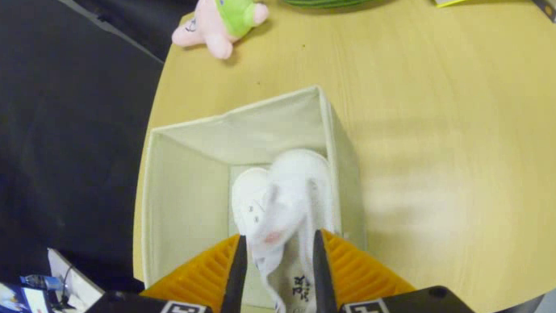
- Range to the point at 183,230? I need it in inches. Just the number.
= 11.3
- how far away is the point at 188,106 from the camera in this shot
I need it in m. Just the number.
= 0.487
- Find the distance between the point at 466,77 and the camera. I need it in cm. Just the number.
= 29.4
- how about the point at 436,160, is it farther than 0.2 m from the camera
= yes
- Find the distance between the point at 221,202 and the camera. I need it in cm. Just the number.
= 35.7
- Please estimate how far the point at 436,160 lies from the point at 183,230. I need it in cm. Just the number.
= 32.7
